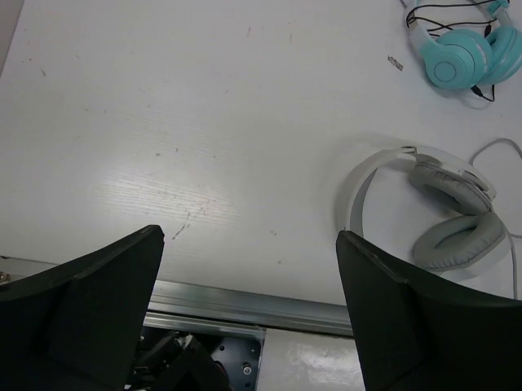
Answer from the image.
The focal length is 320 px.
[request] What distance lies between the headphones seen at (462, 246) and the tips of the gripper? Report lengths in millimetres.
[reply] 359
